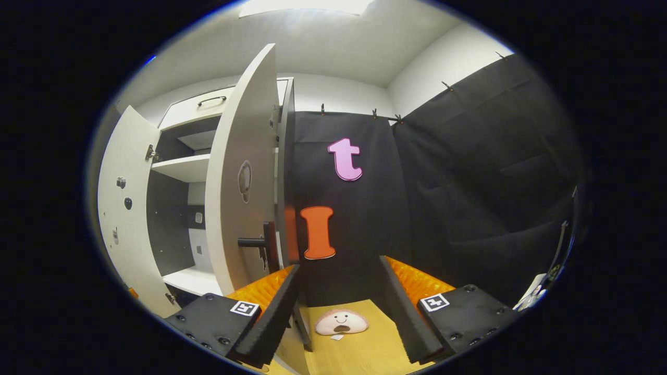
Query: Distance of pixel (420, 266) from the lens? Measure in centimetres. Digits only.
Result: 81.1
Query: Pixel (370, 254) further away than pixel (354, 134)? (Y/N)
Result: N
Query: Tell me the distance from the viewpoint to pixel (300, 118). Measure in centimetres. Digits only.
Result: 96.9
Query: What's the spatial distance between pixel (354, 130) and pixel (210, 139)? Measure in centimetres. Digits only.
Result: 83.9
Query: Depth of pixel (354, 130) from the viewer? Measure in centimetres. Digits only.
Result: 101.5
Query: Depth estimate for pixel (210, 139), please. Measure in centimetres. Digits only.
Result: 51.2
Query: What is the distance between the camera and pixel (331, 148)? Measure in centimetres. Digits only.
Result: 93.6
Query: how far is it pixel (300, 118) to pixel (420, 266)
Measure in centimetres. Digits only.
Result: 128.6
